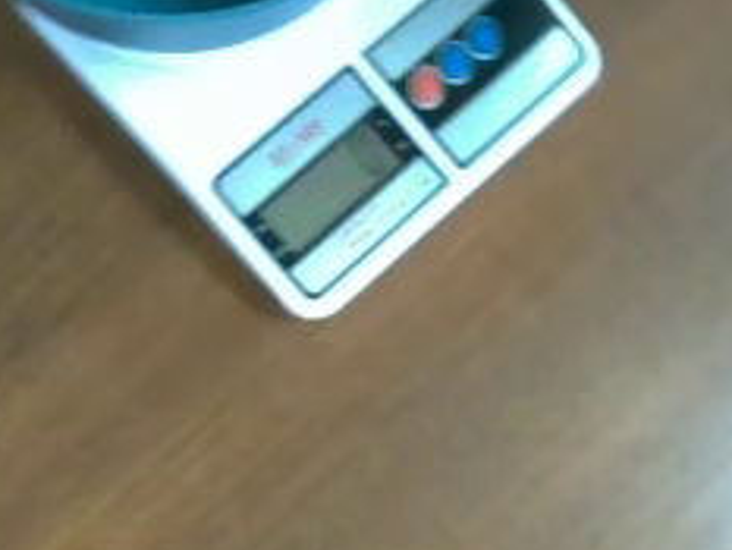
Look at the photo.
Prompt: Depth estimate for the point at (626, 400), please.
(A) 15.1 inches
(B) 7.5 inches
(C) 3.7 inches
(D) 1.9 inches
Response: (A)

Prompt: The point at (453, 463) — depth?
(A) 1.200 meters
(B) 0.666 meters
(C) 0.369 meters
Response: (C)

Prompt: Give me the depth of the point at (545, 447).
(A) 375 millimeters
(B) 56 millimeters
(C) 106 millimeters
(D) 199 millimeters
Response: (A)

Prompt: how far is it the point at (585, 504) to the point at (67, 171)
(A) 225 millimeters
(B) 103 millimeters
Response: (A)

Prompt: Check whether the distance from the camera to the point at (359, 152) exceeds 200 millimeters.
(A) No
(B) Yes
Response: (B)

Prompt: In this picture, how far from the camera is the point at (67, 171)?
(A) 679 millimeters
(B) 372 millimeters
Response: (B)

